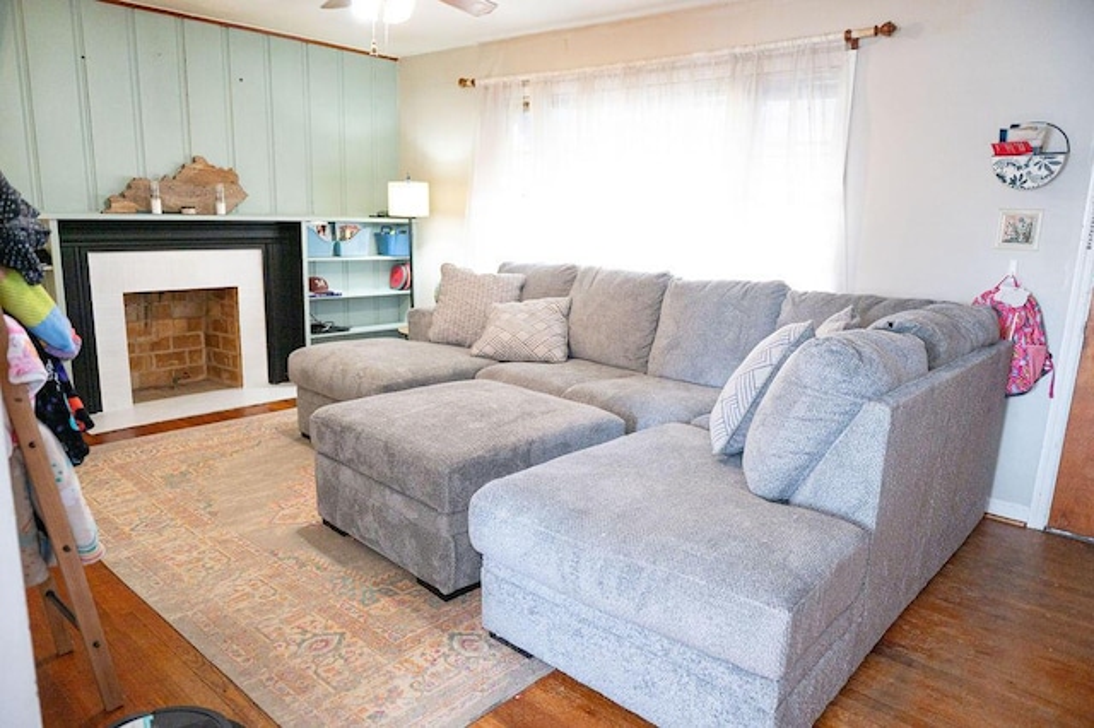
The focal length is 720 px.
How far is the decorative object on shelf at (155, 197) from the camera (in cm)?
441.8
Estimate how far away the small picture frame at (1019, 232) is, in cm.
294.9
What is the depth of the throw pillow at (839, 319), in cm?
254.5
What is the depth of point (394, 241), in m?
5.613
